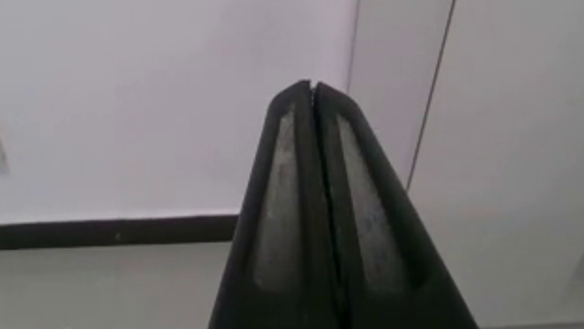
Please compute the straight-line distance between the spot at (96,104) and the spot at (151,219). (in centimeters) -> approx. 22 centimeters
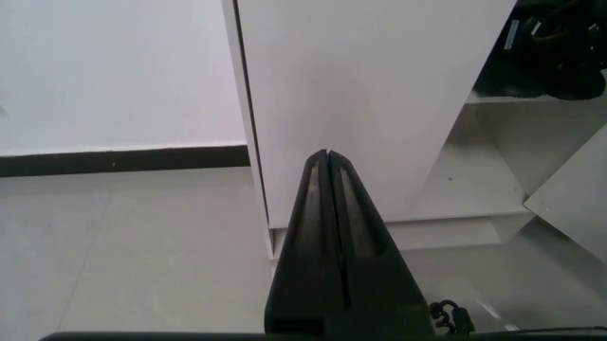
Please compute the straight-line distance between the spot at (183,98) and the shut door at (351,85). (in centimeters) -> approx. 35 centimeters
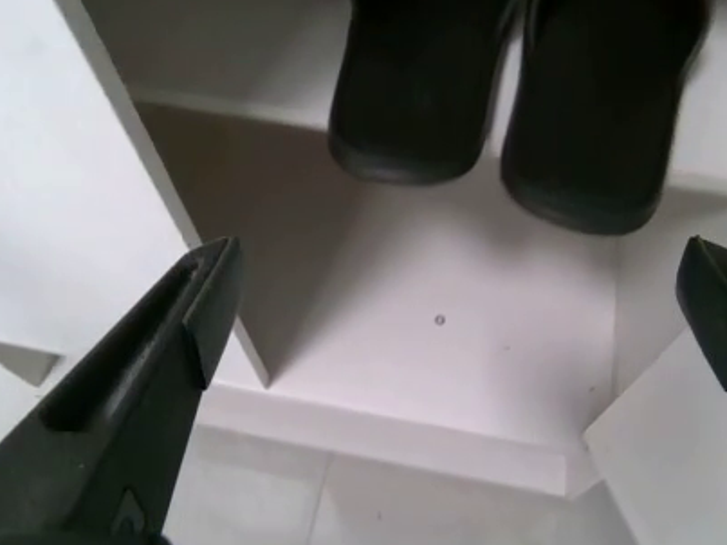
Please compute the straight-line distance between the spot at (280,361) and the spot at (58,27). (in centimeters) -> approx. 33 centimeters
